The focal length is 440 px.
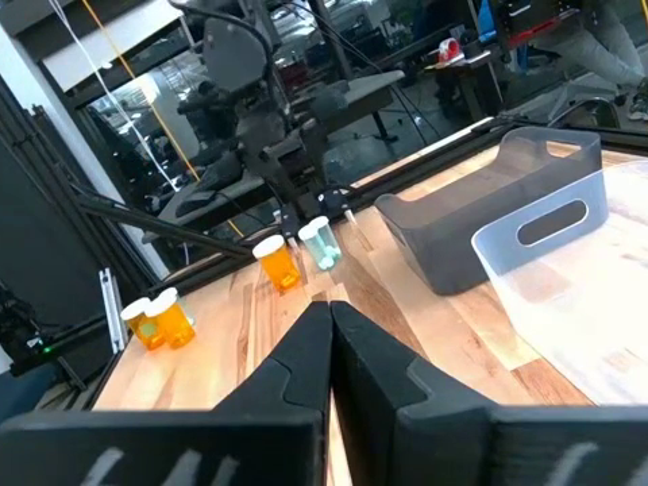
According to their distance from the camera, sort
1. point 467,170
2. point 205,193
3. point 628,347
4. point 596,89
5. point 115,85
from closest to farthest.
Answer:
1. point 628,347
2. point 467,170
3. point 205,193
4. point 596,89
5. point 115,85

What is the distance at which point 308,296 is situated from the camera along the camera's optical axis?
1.807ft

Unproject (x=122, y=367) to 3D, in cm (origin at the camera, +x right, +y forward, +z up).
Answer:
(-28.7, 60.2, -17.8)

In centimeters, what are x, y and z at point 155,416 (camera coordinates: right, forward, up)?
(-1.3, 3.4, -1.4)

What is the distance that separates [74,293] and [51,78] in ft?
5.631

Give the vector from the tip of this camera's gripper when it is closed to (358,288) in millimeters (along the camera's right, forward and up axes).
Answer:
(36, 408, -35)

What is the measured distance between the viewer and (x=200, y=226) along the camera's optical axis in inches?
42.80

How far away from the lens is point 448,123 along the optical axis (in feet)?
11.248

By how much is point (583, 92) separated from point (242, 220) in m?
2.925

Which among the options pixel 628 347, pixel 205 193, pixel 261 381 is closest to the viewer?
pixel 261 381

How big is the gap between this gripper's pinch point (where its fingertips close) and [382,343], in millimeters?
30

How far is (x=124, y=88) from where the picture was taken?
330.6 centimetres

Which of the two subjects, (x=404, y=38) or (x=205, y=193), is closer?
(x=205, y=193)

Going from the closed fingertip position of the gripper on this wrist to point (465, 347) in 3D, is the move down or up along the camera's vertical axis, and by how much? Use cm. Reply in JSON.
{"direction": "down", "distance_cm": 6.4}

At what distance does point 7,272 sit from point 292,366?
3.059 m

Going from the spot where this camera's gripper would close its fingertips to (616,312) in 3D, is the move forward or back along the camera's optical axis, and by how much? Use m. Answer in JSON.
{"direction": "forward", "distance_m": 0.212}

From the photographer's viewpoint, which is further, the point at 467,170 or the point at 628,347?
the point at 467,170

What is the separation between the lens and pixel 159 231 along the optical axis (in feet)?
2.386

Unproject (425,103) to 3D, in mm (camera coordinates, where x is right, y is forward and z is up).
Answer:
(765, 3370, 1060)

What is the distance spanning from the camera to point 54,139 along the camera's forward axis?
9.897 feet

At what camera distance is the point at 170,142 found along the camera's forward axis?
11.468 ft

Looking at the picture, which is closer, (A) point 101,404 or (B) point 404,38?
(A) point 101,404

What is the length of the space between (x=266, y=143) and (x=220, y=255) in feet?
1.031

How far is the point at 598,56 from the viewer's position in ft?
8.588

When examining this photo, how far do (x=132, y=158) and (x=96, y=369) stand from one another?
5.678 feet

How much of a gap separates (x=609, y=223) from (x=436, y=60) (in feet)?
8.206

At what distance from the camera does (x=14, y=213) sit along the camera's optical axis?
8.406ft
